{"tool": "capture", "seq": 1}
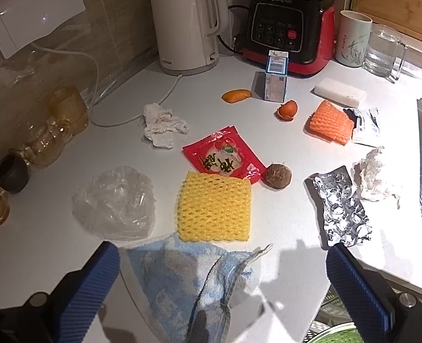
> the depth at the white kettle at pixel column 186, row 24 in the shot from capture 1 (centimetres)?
Somewhere near 47.6 cm.
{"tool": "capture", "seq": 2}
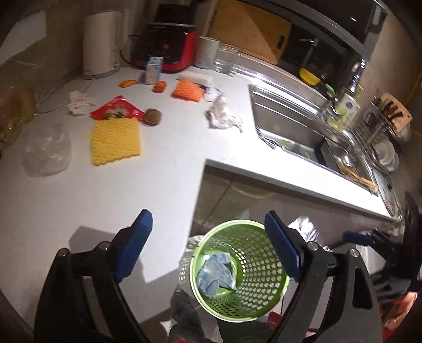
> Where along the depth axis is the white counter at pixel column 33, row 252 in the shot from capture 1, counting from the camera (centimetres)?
Somewhere near 32.0 cm.
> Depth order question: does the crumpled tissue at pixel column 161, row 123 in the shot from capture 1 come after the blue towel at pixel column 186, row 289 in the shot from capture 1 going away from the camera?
yep
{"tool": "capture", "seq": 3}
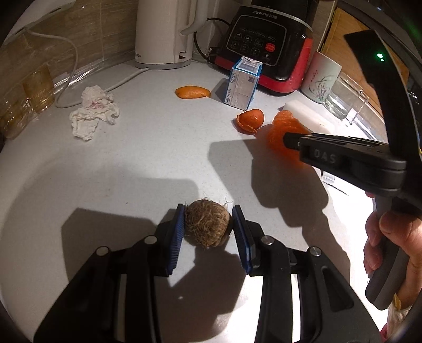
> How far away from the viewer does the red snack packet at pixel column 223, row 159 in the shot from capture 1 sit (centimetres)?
38.6 cm or so.
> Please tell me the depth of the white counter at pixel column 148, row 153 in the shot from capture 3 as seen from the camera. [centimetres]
The depth is 16.4 cm.
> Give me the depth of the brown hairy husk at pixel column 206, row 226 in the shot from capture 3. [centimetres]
The camera is 10.2 cm from the brown hairy husk at pixel column 206, row 226 in the shot from capture 3.
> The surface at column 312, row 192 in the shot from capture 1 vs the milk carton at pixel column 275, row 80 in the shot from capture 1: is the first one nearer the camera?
yep
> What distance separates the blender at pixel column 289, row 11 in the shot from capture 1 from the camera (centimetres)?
Estimated at 43.7 cm.
